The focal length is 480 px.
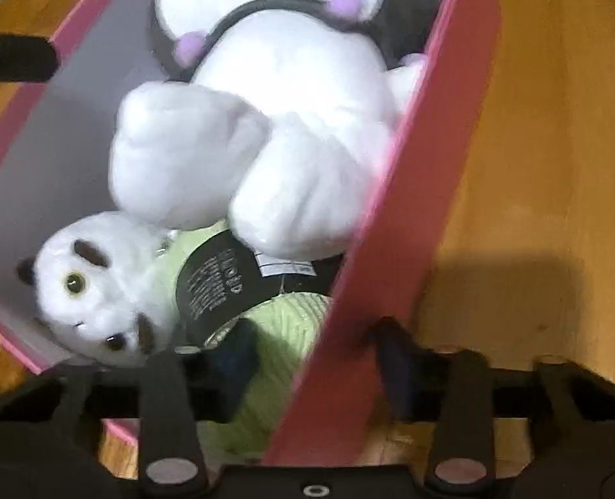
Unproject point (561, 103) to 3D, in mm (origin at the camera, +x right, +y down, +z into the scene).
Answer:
(138, -78, 232)

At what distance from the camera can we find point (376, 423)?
0.20m

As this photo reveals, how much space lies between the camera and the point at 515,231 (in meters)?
0.21

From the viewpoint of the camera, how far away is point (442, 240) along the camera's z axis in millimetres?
224

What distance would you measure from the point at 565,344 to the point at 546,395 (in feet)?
0.44

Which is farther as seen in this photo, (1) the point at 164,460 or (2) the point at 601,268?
(2) the point at 601,268

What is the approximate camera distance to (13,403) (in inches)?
2.87

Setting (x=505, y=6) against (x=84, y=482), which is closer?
(x=84, y=482)

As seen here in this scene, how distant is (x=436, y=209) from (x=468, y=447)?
14.8 cm

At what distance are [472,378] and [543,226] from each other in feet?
0.50

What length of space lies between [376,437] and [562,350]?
3.52 inches

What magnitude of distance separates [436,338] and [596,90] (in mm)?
166

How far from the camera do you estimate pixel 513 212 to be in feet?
0.72

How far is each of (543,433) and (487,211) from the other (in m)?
0.16

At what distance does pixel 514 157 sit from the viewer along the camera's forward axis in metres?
0.23

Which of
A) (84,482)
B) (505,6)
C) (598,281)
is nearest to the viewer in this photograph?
(84,482)

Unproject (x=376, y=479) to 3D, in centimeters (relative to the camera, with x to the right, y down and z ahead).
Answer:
(0.9, 3.0, 5.9)

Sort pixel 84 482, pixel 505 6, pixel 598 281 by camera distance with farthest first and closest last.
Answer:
pixel 505 6 → pixel 598 281 → pixel 84 482

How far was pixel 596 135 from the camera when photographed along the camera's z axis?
0.723ft

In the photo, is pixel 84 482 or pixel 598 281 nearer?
pixel 84 482

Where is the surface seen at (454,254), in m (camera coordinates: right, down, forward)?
(0.068, 0.003, 0.220)

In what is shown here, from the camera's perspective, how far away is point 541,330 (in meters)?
0.20

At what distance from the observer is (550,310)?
0.20 meters
